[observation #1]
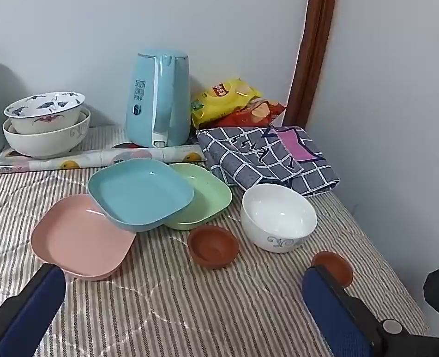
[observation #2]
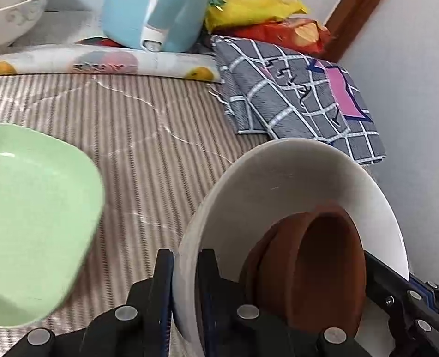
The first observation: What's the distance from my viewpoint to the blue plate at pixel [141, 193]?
16.7 inches.
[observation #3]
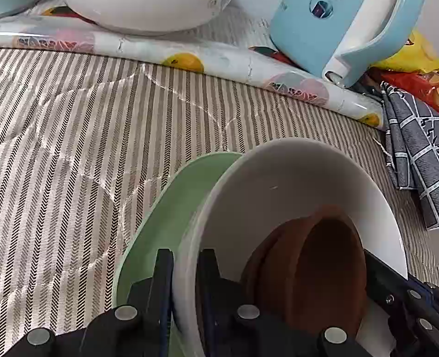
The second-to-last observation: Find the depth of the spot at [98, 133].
10.0 inches.
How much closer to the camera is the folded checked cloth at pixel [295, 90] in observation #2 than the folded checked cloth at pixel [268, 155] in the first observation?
8.6 inches.
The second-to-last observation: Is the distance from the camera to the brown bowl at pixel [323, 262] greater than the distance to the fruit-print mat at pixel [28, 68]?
No.
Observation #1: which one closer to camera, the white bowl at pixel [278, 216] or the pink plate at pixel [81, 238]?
The pink plate.
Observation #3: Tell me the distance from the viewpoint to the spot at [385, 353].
3.9 inches.
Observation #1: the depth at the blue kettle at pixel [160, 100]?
18.9 inches.
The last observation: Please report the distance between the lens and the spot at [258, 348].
2.5 inches.
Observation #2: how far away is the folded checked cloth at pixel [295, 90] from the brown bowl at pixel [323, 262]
11.4 inches.
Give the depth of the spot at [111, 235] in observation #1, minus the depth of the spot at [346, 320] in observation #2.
10.3 inches.
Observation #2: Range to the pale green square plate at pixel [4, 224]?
6.4 inches.
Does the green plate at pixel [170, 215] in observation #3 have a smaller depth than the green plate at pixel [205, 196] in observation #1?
Yes.
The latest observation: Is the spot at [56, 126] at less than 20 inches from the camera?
Yes.
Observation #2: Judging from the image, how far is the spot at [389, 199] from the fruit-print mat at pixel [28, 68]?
25.6 inches.
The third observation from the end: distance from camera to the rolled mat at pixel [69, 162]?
19.0 inches.
